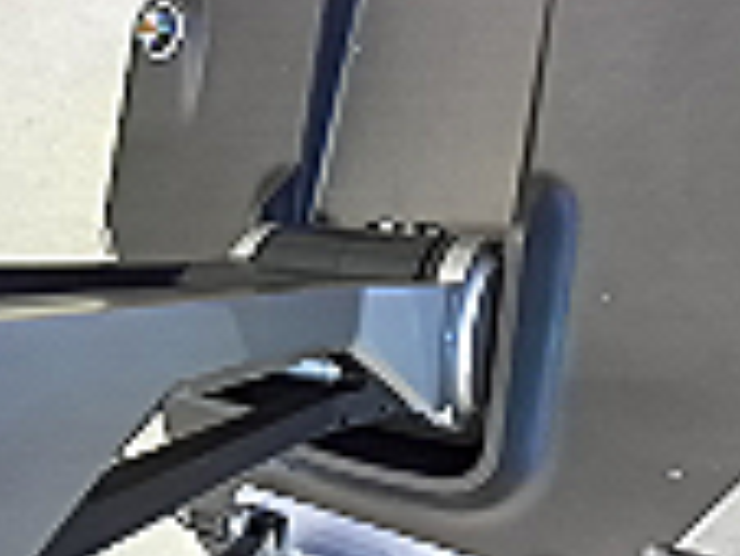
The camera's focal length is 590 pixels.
The front-to-back separation from the point at <88, 304> back to the point at <592, 526> is 209 millimetres.
Depth-wise, of the point at <324, 75> and the point at <3, 454>, the nearer is the point at <3, 454>.
The distance from the camera to the point at <546, 179> is 396 millimetres.
